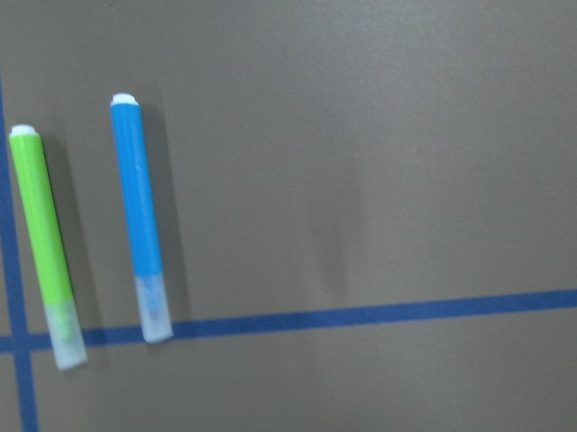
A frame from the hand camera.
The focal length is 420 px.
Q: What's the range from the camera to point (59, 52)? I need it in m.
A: The camera is 0.243 m from point (59, 52).
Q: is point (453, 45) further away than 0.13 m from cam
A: yes
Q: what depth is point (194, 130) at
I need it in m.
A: Somewhere near 0.240 m.
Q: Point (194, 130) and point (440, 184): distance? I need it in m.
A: They're about 0.143 m apart.
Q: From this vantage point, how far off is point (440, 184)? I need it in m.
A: It's 0.234 m away.
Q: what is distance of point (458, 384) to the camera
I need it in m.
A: Roughly 0.234 m from the viewpoint.
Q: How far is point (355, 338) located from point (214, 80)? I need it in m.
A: 0.169 m or so.
